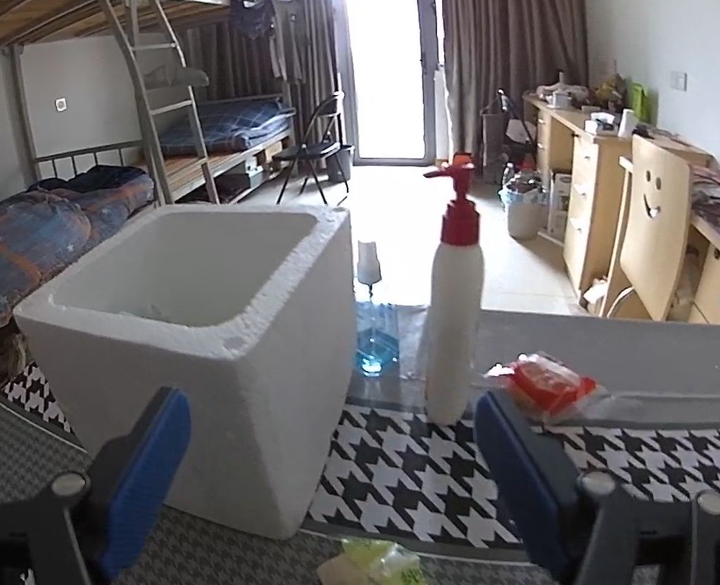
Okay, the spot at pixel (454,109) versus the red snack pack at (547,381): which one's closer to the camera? The red snack pack at (547,381) is closest.
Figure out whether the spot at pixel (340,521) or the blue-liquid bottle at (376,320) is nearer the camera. The spot at pixel (340,521) is closest.
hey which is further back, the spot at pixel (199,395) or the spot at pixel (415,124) The spot at pixel (415,124), by depth.
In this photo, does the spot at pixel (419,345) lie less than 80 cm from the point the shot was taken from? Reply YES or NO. YES
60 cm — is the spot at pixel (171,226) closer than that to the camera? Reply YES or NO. YES
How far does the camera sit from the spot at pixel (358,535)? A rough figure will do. 22 cm, roughly.
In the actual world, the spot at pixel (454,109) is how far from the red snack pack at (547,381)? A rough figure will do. 300 cm
